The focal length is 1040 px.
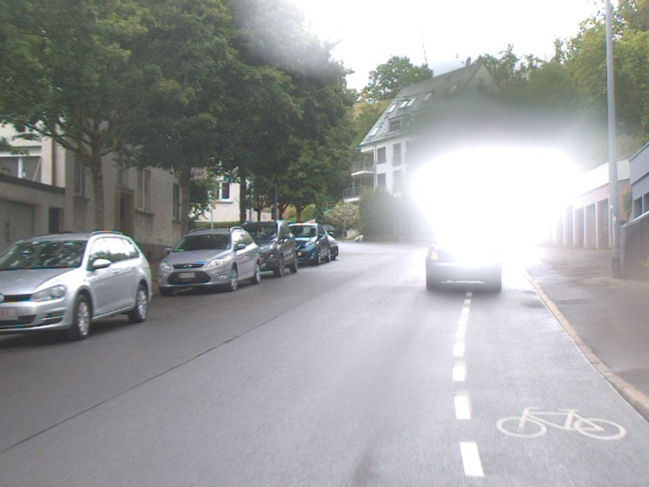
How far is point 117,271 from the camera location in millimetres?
16307

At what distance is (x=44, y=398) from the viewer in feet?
31.2

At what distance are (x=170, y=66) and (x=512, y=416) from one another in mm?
20875

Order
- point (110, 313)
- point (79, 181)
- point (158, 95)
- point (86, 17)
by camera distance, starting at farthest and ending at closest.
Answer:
point (79, 181) > point (158, 95) > point (86, 17) > point (110, 313)

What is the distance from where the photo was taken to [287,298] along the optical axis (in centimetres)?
2125

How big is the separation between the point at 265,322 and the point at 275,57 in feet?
53.4

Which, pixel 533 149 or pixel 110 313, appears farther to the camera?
pixel 533 149

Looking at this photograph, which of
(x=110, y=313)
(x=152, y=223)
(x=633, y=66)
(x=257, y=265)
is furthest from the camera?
(x=633, y=66)

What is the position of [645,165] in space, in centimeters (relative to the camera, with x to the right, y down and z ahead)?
(1300, -299, 4160)

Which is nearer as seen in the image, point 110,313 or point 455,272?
point 110,313

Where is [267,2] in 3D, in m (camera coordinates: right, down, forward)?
(-1.67, -6.69, 30.42)

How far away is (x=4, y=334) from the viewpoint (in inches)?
569

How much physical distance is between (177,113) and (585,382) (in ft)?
68.5

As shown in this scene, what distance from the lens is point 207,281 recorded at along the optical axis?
24.8m

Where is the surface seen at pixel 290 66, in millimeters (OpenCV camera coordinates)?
(-1202, -6001, 37018)

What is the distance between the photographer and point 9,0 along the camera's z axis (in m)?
16.4

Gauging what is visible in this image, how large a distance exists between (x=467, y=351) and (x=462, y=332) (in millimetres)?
2081

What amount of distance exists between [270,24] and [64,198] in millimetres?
7944

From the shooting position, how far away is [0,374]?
11506mm

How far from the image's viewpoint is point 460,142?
77.4 meters

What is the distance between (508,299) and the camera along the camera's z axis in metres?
21.0

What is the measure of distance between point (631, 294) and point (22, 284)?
12.0 m

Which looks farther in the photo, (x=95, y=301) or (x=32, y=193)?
(x=32, y=193)
